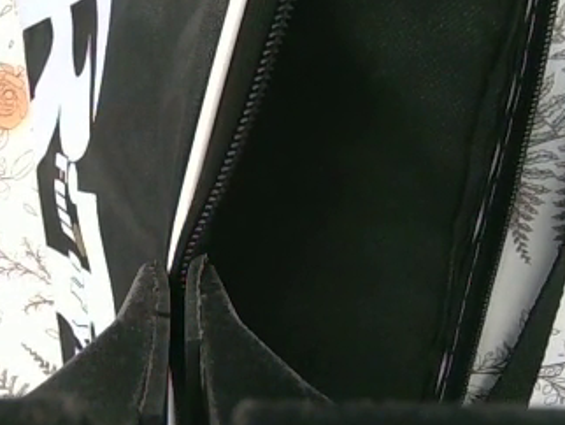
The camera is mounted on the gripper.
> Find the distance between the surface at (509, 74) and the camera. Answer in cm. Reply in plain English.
That's 22.2 centimetres.
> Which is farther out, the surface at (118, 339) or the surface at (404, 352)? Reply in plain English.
That's the surface at (404, 352).
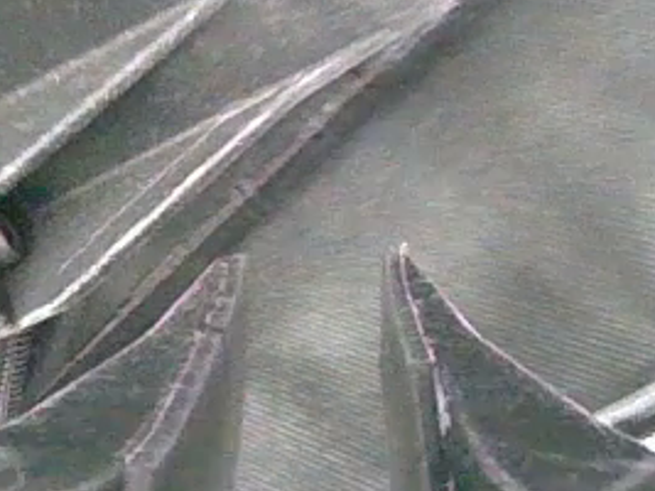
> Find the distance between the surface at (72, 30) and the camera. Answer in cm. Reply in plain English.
That's 10.9 centimetres.
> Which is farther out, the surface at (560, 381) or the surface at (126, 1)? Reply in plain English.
That's the surface at (560, 381).
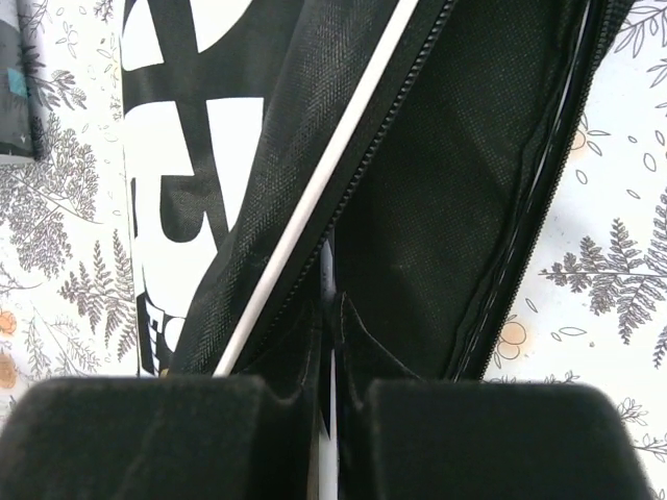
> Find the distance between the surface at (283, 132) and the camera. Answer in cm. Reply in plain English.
That's 9.3 centimetres.
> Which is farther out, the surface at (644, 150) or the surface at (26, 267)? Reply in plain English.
That's the surface at (26, 267).
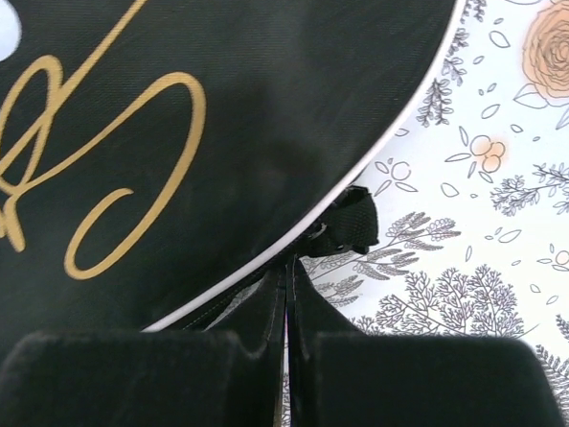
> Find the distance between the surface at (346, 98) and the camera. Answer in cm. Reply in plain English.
That's 14.1 centimetres.
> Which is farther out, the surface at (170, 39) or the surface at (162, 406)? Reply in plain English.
That's the surface at (170, 39).
